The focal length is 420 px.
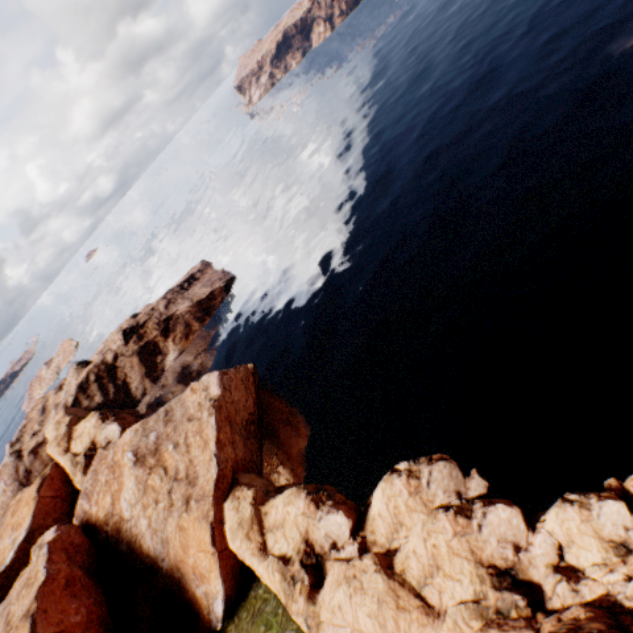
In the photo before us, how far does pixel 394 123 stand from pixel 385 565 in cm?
6561

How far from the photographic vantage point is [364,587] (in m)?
26.8

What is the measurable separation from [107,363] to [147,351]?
24.2 feet

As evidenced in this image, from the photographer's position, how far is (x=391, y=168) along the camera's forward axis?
62312 millimetres

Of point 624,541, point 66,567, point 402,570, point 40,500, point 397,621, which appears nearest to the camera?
point 624,541

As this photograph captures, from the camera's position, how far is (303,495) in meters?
33.9

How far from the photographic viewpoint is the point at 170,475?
45.0 meters

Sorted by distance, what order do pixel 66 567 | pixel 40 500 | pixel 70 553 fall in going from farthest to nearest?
pixel 40 500, pixel 70 553, pixel 66 567

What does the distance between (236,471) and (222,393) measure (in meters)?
7.94

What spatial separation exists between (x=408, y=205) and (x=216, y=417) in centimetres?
3436

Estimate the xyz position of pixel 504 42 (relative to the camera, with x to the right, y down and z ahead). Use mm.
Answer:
(27764, -40646, 60232)

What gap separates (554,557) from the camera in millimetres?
22550

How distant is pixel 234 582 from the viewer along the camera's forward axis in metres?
35.7

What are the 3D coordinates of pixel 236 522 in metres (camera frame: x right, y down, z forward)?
(-6.48, 16.49, 35.19)

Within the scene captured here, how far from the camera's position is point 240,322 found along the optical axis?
6758cm

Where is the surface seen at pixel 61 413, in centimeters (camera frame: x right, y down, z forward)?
(-4350, 1620, 7240)

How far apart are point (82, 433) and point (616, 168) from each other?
245 ft

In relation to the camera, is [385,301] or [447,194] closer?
[385,301]

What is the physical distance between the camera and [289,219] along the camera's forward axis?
78207 millimetres

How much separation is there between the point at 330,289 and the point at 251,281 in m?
23.4

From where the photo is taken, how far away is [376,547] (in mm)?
30350

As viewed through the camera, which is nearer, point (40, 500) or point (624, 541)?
point (624, 541)

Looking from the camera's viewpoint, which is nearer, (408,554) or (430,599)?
(430,599)
